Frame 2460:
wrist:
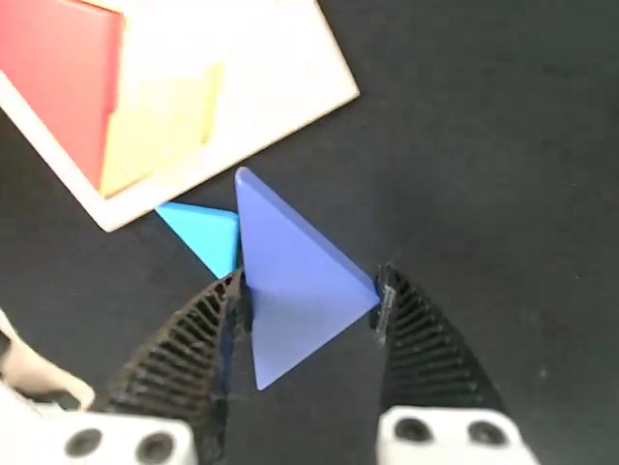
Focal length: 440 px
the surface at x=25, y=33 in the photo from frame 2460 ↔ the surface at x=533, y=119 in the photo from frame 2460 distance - 18.8 centimetres.
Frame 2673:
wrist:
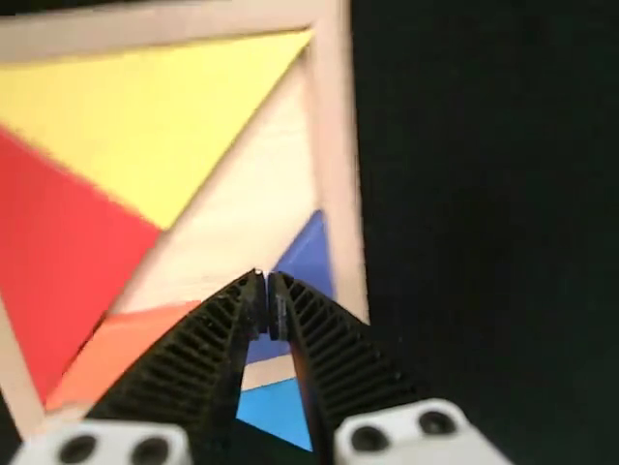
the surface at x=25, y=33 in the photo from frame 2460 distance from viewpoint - 15.2 centimetres.
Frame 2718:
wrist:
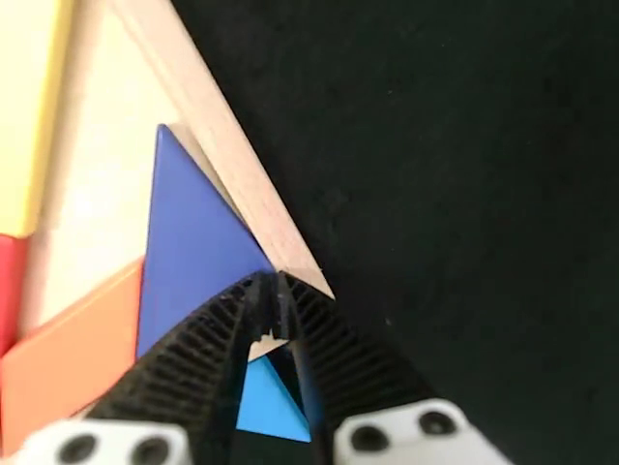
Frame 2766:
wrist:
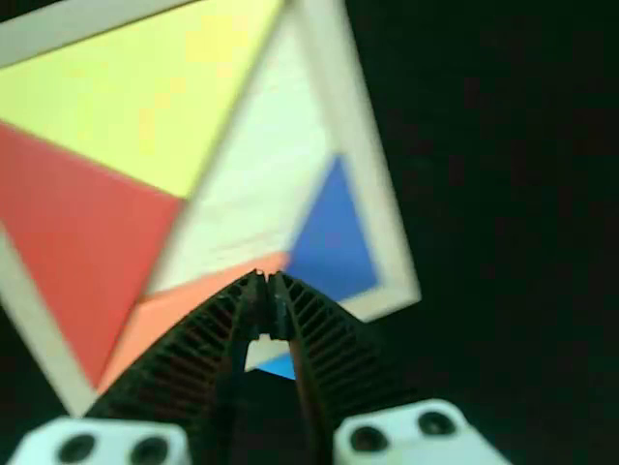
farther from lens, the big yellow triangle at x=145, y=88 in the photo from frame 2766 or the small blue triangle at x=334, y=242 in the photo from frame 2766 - The small blue triangle.
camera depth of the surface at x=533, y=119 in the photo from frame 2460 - 17.2 centimetres.
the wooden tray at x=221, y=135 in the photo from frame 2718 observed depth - 11.1 centimetres.
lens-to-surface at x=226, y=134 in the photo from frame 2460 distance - 16.9 centimetres.
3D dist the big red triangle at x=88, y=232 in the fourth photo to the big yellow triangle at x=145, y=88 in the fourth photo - 4.8 centimetres.
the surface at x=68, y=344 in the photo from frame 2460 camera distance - 22.1 centimetres.
